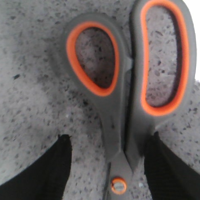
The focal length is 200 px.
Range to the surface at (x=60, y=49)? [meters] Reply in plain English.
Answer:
I'd estimate 0.127 m.
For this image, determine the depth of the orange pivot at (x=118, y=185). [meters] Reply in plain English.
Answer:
Roughly 0.138 m from the viewpoint.
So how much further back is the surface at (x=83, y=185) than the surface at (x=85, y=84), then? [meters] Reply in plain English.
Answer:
My estimate is 0.031 m.
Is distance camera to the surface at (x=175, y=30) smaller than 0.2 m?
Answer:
Yes.
